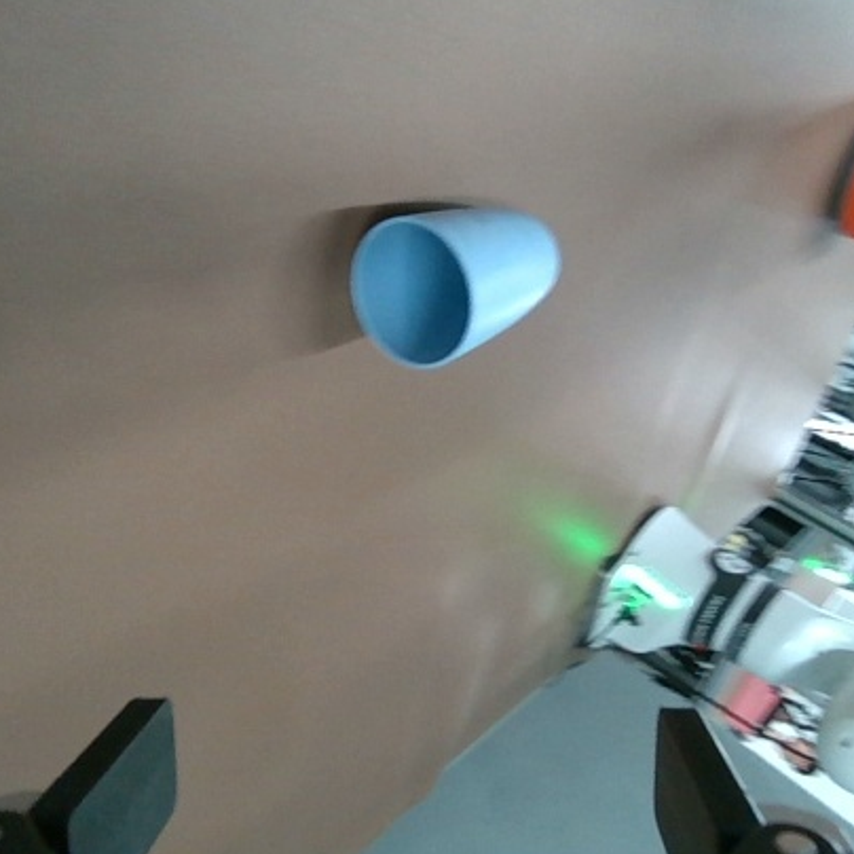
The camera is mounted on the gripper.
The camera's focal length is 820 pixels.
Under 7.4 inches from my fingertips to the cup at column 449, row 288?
No
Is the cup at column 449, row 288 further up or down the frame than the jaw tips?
Up
